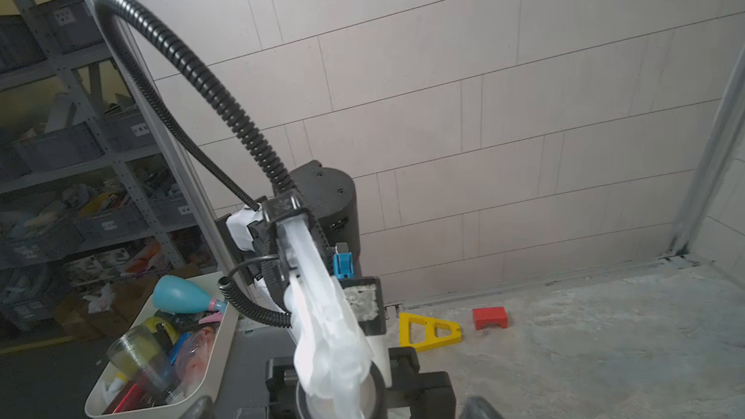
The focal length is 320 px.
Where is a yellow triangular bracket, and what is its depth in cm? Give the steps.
Position in the image: (433, 324)
Edge pixels: (399, 329), (460, 341)
Size in the image = sqrt((460 - 399)**2 + (341 - 329)**2) = 62 px
Actual size ~ 12.3 cm
Distance from the camera = focal length * actual size / size in the image = 320 * 12.3 / 62 = 63.5 cm
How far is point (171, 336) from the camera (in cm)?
77.2
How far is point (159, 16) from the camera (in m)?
0.52
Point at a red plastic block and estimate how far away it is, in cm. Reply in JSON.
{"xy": [487, 316], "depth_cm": 65.4}
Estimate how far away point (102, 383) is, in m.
0.68
